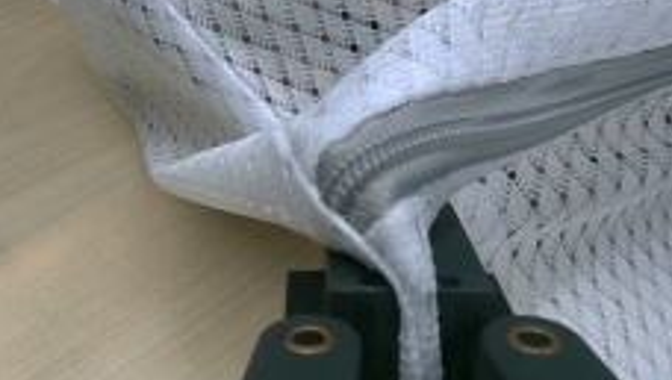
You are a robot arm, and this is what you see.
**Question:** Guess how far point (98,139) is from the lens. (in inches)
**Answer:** 9.0 inches.

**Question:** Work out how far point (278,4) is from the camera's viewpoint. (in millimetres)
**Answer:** 182 millimetres.

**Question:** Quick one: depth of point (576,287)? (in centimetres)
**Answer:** 15.2 centimetres.

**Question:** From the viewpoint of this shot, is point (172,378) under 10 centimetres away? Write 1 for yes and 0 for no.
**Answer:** 0

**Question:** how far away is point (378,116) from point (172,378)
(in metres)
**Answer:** 0.117 metres.

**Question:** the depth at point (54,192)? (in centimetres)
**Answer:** 21.0 centimetres.

